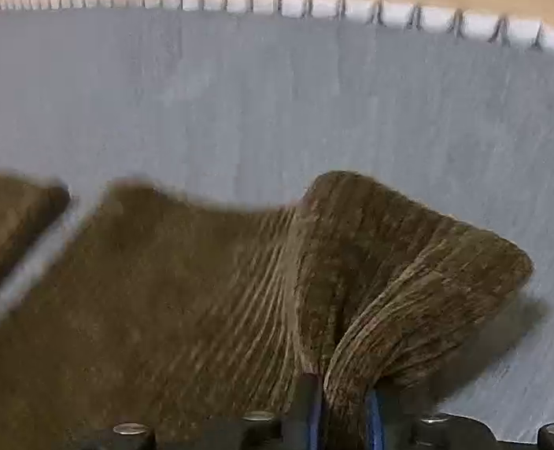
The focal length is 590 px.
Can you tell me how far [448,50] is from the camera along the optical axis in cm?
33.8

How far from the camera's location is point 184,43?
44.9cm

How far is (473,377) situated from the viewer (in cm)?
18.0

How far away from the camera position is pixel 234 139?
32.1 cm

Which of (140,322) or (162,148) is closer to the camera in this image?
(140,322)

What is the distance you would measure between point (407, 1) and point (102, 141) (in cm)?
23.6

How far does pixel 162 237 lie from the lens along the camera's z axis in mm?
259

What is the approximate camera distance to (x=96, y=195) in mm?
317

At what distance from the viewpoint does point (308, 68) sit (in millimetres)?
362

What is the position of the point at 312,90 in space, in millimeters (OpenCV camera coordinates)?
(20, -80, 340)

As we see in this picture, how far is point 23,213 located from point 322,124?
17.8 cm

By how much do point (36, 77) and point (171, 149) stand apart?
0.254 metres

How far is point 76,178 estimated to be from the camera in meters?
0.340

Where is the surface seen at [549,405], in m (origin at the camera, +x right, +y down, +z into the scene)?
(0.085, 0.057, 0.164)

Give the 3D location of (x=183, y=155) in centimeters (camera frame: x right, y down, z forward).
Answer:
(-5.2, -3.9, 32.3)

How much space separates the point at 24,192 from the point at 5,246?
0.146ft

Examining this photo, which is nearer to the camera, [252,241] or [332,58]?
[252,241]

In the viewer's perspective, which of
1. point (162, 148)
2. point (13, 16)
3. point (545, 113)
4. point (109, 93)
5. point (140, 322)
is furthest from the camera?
point (13, 16)

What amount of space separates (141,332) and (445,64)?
230mm

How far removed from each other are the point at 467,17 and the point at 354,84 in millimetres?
106

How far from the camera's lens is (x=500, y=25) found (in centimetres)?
34.3

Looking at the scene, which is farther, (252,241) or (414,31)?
(414,31)

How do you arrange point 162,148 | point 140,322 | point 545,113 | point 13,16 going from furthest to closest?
1. point 13,16
2. point 162,148
3. point 545,113
4. point 140,322
